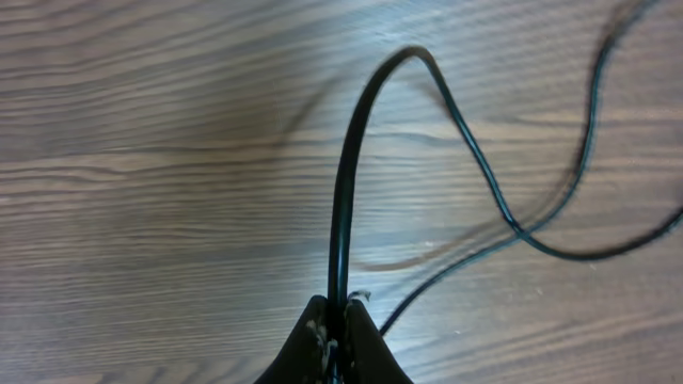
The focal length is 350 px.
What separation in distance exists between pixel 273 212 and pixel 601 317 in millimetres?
267

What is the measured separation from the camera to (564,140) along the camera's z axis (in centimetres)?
22.6

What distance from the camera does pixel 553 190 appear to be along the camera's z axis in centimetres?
23.5

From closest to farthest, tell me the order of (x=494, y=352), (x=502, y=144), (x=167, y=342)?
(x=502, y=144) < (x=167, y=342) < (x=494, y=352)

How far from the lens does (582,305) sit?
26.6cm

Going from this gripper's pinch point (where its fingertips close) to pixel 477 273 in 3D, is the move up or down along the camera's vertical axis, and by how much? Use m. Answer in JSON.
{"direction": "down", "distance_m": 0.025}

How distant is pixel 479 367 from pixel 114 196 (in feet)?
0.97

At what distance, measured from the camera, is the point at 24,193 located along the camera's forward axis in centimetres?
21.2

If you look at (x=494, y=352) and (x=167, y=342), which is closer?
(x=167, y=342)

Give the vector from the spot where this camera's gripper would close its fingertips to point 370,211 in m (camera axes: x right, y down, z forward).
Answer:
(0.020, -0.021, 0.136)

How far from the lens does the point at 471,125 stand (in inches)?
8.60

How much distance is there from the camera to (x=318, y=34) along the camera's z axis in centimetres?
19.7

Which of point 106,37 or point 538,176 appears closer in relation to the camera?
point 106,37

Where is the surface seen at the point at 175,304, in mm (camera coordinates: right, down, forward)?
(-117, 78, 241)

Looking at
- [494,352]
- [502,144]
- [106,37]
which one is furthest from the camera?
[494,352]

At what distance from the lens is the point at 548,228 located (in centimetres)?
24.4

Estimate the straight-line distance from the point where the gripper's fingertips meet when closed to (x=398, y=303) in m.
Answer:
0.17

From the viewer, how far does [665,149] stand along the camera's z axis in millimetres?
232

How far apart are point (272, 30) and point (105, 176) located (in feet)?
0.45

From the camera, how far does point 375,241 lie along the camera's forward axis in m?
0.24

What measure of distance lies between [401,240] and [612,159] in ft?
0.50

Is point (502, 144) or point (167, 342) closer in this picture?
point (502, 144)

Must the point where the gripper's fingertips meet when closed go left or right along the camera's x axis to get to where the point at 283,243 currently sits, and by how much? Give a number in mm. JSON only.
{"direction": "left", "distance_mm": 39}

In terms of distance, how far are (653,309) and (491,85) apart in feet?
0.75

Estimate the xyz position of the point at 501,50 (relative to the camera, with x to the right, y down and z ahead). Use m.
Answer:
(0.095, -0.085, 0.207)

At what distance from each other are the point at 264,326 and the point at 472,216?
0.550 feet

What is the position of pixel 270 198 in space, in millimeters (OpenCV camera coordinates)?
(-47, 4, 224)
